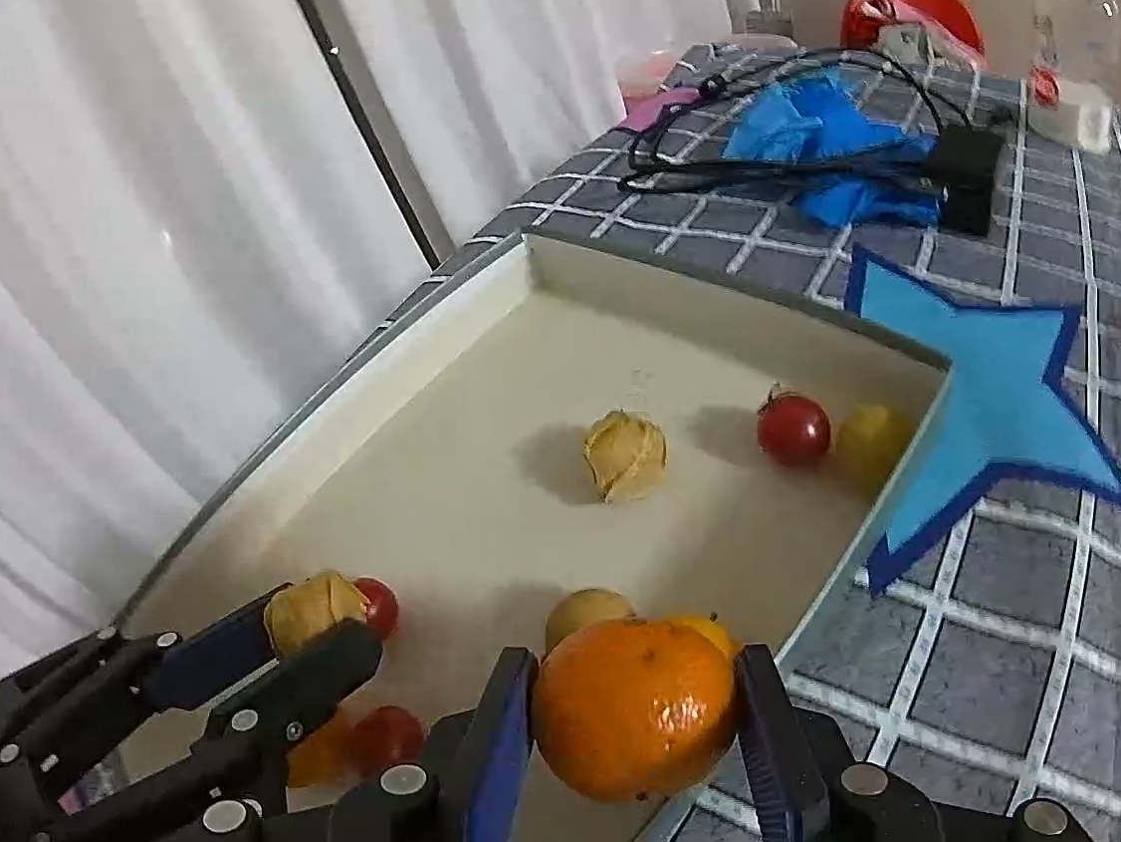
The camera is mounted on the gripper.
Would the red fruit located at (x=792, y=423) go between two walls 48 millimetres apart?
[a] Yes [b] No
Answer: [a] Yes
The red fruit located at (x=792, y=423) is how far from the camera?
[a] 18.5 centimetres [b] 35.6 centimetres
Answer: [a] 18.5 centimetres
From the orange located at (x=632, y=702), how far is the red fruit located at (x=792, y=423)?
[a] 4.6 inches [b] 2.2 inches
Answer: [a] 4.6 inches
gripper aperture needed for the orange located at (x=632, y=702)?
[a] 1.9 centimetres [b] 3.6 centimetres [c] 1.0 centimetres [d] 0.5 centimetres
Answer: [b] 3.6 centimetres
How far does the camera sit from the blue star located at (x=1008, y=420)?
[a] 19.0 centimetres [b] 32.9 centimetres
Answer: [a] 19.0 centimetres
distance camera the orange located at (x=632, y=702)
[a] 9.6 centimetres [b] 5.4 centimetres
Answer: [a] 9.6 centimetres
